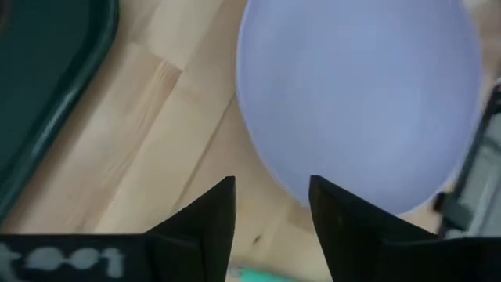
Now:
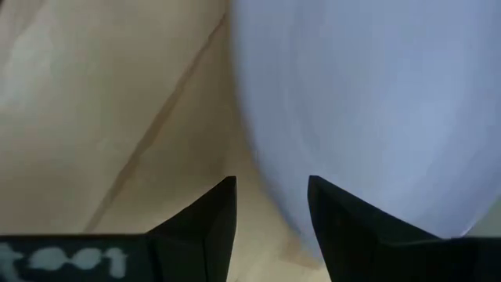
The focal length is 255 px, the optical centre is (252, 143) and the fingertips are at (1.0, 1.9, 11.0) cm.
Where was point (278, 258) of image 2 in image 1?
[286, 221]
